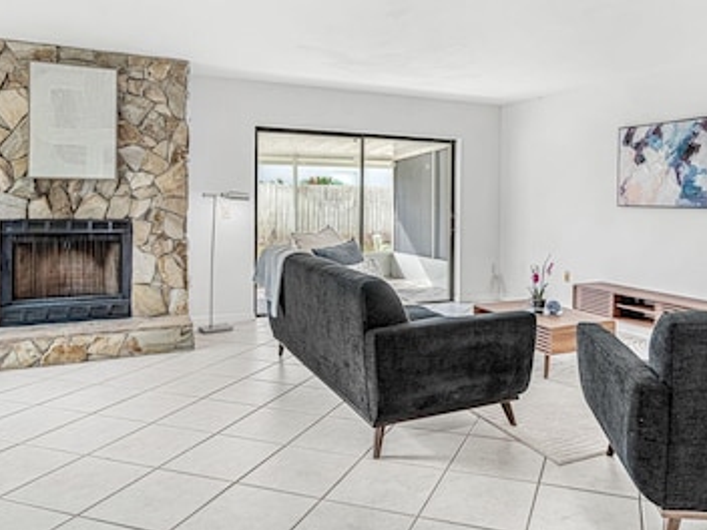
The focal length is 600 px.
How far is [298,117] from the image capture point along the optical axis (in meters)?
6.24

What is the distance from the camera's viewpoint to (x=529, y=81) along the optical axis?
5.47 meters

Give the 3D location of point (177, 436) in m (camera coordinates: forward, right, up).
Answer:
(3.42, -0.89, -0.88)

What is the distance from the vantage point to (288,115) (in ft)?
20.3

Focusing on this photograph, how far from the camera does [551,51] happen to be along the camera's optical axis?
4.33m

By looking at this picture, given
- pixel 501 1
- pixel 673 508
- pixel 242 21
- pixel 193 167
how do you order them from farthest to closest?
1. pixel 193 167
2. pixel 242 21
3. pixel 501 1
4. pixel 673 508

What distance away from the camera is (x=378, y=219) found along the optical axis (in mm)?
6969

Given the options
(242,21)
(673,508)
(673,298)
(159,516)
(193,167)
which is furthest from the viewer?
(193,167)

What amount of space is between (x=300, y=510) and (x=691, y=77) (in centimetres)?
436

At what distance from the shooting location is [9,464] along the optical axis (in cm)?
315

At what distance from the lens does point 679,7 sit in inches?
127

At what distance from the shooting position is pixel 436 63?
486cm

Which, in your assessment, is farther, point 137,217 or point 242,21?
point 137,217

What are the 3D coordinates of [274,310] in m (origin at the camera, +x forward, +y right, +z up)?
(4.41, -0.53, -0.30)

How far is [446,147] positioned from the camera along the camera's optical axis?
7091 millimetres

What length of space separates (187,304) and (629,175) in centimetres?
412

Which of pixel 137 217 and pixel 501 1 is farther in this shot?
pixel 137 217

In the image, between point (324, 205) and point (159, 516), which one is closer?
point (159, 516)

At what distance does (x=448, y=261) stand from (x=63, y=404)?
4417mm

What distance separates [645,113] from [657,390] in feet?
12.7

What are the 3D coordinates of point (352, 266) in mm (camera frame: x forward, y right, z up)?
(4731, 13, 5)

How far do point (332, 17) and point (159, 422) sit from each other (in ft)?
8.53

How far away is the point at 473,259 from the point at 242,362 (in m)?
3.39
